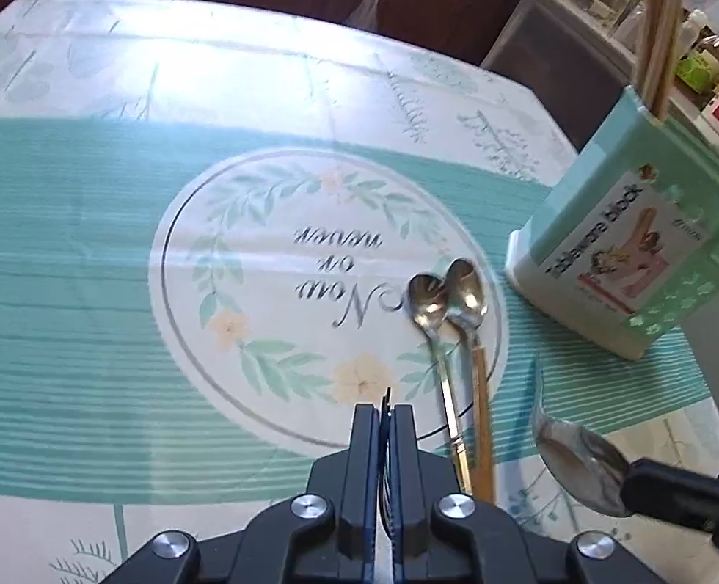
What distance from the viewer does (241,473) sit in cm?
15.2

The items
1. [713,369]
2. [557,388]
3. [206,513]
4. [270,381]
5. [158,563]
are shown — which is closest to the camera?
[158,563]

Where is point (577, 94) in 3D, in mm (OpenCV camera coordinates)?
(414, -386, 739)

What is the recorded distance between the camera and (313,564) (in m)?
0.069

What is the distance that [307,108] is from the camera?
301 millimetres

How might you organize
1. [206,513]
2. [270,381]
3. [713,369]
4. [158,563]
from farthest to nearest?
1. [713,369]
2. [270,381]
3. [206,513]
4. [158,563]

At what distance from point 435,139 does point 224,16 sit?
0.787 feet

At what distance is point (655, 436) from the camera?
0.750ft

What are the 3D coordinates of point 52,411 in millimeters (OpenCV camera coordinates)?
(-117, 44, 138)

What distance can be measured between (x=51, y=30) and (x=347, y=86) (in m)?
0.273

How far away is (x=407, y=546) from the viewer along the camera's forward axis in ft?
0.236

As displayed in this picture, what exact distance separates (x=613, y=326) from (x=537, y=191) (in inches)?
5.69

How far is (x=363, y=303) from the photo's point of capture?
0.216 meters

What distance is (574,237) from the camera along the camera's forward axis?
0.220m

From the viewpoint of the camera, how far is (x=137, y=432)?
0.147m

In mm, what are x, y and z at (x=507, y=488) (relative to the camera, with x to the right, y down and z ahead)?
(65, 88, 181)

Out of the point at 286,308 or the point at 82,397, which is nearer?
the point at 82,397

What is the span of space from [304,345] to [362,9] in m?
0.865

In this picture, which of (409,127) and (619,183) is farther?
(409,127)

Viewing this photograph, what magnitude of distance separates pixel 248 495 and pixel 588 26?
912mm

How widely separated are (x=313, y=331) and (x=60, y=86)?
0.248 meters

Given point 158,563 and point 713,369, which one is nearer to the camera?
point 158,563

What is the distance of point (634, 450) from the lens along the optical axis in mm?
217
